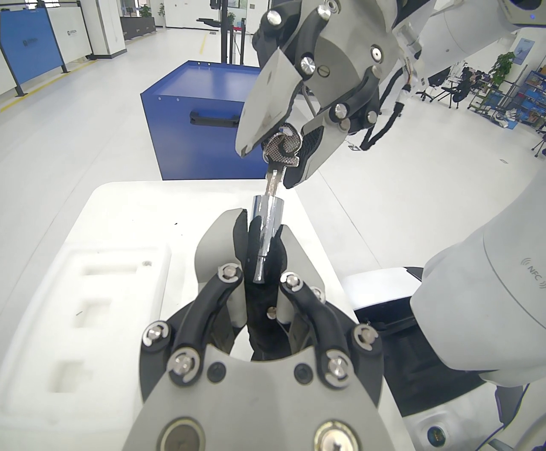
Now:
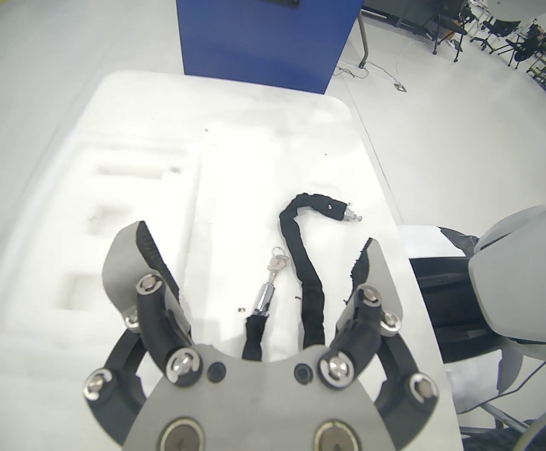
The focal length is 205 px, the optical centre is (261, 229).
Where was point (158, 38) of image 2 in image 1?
[145, 136]
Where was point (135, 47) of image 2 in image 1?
[126, 145]
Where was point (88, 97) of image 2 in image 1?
[84, 191]
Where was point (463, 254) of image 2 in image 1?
hidden
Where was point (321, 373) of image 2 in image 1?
on the gripper
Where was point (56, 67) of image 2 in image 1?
[54, 167]
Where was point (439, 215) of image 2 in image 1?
[414, 251]
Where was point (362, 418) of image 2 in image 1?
on the gripper
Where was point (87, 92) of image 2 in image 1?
[83, 187]
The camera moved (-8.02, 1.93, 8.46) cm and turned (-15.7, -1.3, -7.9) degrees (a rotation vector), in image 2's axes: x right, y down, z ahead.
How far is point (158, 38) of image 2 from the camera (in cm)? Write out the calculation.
Match in image 1: (145, 136)
Lens distortion: too large to triangulate
Estimated depth ≈ 165.9 cm
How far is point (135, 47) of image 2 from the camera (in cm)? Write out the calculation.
Match in image 1: (126, 145)
Lens distortion: too large to triangulate
Estimated depth ≈ 154.5 cm
